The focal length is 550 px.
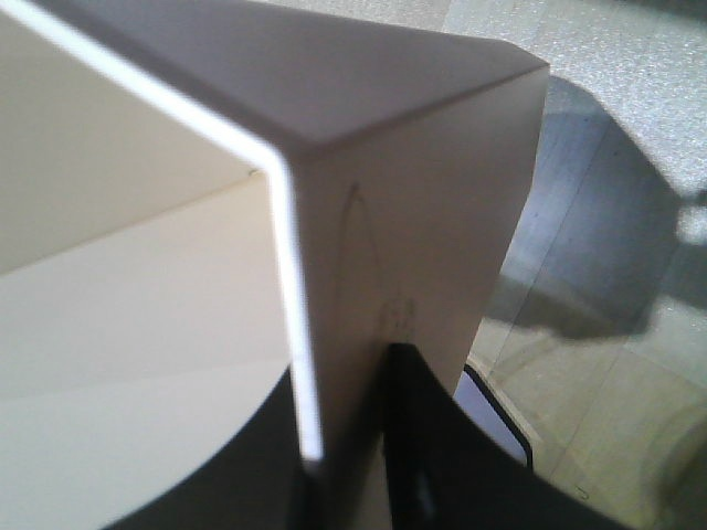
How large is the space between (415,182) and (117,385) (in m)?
0.230

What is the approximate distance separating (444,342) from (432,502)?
10.7cm

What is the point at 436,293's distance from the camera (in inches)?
5.68

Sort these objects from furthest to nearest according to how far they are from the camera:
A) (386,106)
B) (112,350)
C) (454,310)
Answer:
(112,350) > (454,310) > (386,106)

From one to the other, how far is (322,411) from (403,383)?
0.053ft

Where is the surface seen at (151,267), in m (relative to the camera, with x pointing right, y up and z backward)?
(-0.138, -0.013, -0.375)

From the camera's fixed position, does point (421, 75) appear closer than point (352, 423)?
No

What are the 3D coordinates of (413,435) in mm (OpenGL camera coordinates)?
(9, -28, -82)

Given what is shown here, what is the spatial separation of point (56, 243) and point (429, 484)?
14.64 inches

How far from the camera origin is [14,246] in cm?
35.2

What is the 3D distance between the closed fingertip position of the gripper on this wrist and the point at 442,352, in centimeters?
6.2

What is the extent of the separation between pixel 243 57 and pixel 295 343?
4.5 cm

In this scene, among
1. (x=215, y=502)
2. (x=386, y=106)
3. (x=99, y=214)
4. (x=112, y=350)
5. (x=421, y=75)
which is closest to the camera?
(x=215, y=502)

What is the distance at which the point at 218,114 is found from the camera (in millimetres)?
67

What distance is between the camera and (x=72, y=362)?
28.6 cm

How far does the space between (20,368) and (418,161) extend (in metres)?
0.267

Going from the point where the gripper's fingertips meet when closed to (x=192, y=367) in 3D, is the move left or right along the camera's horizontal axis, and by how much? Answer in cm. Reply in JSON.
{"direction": "left", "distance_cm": 8.6}

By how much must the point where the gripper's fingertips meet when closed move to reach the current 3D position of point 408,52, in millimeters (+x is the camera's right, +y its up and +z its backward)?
(13, 77, -10)

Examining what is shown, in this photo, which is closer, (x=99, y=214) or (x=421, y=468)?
(x=421, y=468)

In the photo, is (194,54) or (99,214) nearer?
(194,54)

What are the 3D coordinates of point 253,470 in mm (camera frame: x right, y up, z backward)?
(-13, -29, -72)

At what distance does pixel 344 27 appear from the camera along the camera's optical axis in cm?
12.8

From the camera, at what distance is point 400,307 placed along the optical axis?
0.116m

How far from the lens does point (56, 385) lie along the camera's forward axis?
0.276 metres

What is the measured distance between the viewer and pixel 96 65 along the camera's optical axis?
0.069 meters

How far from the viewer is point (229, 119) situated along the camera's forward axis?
0.067 meters

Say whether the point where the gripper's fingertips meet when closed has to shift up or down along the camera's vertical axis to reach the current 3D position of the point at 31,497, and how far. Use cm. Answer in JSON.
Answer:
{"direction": "down", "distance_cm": 7.0}
